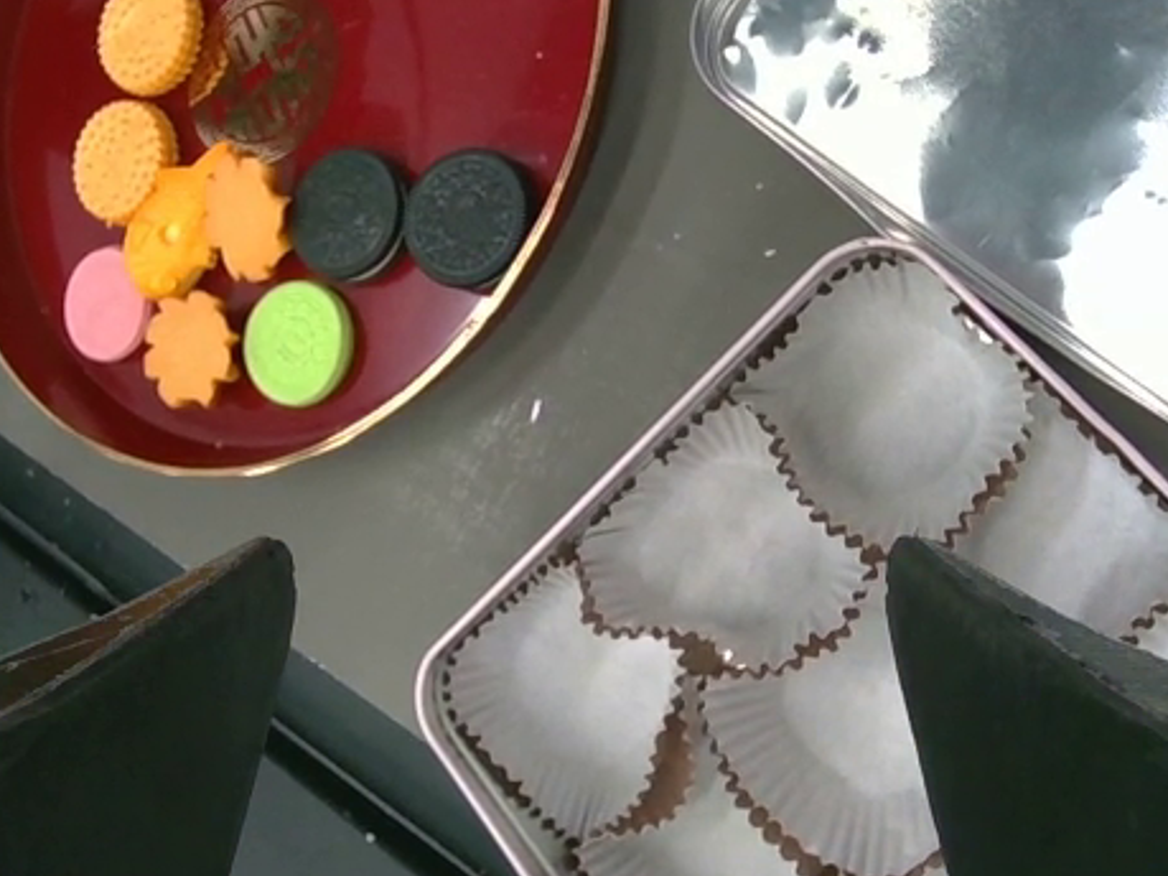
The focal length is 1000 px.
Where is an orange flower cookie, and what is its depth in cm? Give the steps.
Pixel: (192, 339)
Opposite edges: (190, 294), (190, 403)
Span in pixels = 403 - 294 = 109 px
Actual span ~ 4.0 cm
Depth = focal length * actual span / span in pixels = 1000 * 4.0 / 109 = 36.7 cm
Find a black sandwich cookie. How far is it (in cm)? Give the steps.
Pixel: (469, 212)
Opposite edges: (468, 151), (468, 286)
Span in pixels = 286 - 151 = 135 px
Actual span ~ 4.4 cm
Depth = focal length * actual span / span in pixels = 1000 * 4.4 / 135 = 32.6 cm
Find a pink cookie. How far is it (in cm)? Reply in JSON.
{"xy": [108, 314], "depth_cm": 38.7}
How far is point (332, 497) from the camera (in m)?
0.353
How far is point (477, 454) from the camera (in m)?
0.331
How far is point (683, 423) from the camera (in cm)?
26.2
